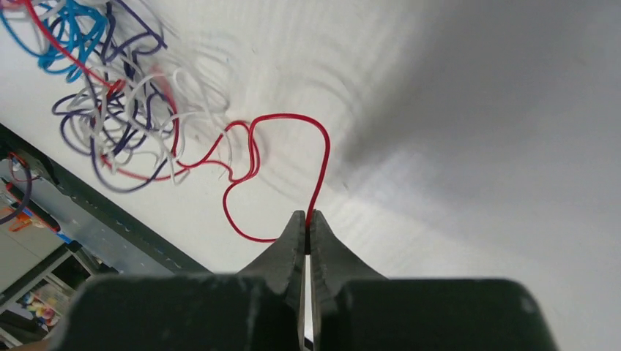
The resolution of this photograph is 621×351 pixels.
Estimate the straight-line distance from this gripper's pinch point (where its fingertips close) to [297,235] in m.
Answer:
0.040

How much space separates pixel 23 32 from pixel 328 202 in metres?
0.245

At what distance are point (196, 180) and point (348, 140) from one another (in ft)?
0.477

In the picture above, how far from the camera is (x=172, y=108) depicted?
0.621 feet

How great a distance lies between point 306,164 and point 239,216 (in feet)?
0.337

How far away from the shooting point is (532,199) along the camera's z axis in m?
0.117

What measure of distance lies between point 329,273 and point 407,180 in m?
0.077

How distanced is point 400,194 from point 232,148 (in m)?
0.101

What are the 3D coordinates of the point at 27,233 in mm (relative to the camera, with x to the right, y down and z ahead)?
(-2092, 409, 2309)

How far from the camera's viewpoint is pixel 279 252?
9.3 cm

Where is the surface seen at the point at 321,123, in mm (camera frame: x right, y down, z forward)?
(5, -25, 142)

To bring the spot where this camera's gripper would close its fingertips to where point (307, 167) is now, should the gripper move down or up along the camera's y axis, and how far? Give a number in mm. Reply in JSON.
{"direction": "up", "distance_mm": 24}

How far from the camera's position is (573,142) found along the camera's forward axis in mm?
98

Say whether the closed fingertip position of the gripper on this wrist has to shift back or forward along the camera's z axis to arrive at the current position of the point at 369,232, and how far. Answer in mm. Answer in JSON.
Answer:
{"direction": "forward", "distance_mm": 29}

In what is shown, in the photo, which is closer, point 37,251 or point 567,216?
point 567,216

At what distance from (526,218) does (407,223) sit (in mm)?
51

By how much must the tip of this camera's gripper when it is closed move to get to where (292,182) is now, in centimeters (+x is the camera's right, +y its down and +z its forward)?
(-0.9, -1.5, 3.3)

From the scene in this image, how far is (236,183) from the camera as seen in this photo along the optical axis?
0.214 metres

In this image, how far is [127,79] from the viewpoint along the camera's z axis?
0.180m

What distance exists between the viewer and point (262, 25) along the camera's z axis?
0.124 metres

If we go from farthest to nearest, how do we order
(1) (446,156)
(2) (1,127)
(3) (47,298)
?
(3) (47,298), (2) (1,127), (1) (446,156)

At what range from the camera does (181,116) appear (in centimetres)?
19.2

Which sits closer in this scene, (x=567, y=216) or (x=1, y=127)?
(x=567, y=216)

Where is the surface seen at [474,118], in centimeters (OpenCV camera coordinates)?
(5.6, -2.1, 10.8)

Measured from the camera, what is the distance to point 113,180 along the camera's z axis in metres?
0.335

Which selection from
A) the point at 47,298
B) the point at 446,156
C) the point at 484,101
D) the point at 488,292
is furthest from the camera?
the point at 47,298
